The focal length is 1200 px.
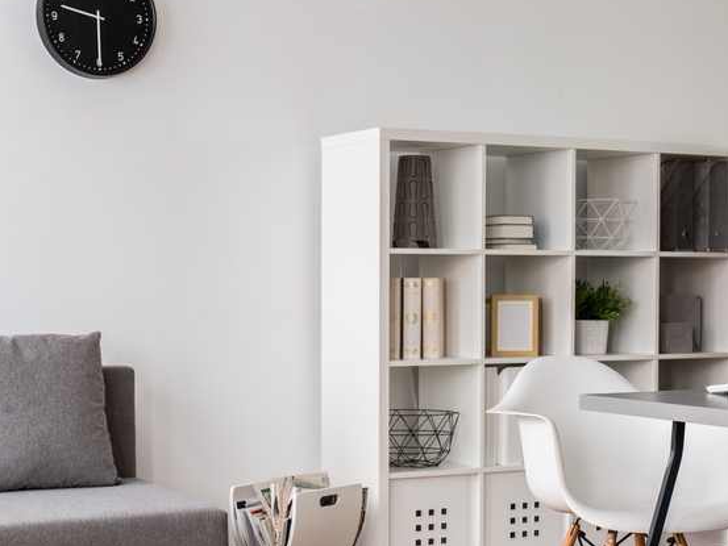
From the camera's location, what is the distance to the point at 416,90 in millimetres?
4555

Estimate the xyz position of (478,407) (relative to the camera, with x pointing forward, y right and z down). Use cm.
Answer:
(420, 40, 47)

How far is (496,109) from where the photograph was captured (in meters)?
4.72

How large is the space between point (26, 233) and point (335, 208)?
1.06m

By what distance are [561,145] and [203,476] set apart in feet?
5.66

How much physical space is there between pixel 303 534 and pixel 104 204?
4.19 ft

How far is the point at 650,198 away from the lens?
454cm

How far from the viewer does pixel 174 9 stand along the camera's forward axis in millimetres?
4109

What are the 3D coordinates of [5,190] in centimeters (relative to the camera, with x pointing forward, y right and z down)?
(384, -116, -27)

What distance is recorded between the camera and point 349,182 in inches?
163

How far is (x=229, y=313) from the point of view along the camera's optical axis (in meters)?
4.19

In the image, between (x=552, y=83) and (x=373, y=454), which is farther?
(x=552, y=83)

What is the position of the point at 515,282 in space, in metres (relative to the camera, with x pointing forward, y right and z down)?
(4.64, 0.58, 0.04)

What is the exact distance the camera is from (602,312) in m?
4.48

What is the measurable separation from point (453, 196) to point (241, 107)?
2.66 feet

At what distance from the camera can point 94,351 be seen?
12.1 ft

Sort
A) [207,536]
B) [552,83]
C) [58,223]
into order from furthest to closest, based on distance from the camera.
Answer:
[552,83] → [58,223] → [207,536]

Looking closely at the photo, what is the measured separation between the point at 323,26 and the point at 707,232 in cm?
167

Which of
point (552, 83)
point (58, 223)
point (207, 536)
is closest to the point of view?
point (207, 536)

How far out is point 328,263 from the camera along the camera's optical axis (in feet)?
14.0

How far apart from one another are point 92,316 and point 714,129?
285 centimetres

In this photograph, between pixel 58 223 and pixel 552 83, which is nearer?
pixel 58 223

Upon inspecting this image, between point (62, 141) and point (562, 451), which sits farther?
point (62, 141)
